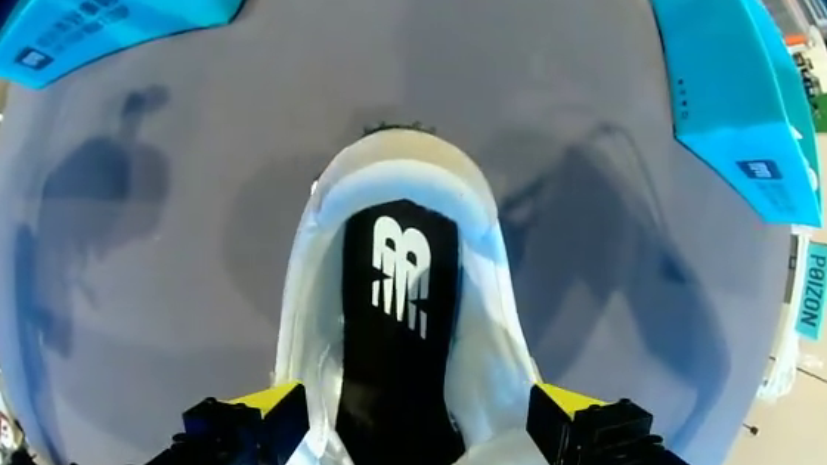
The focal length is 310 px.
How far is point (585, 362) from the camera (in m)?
0.230
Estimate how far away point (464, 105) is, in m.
0.183
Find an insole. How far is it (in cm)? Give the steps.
Position in the image: (396, 399)
Edge pixels: (344, 350), (448, 348)
Span in pixels = √((448 - 344)² + (350 - 348)²) = 104 px
Actual span ≈ 5.3 cm
Depth = focal length × actual span / span in pixels = 310 × 5.3 / 104 = 15.8 cm
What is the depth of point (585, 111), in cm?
19.5
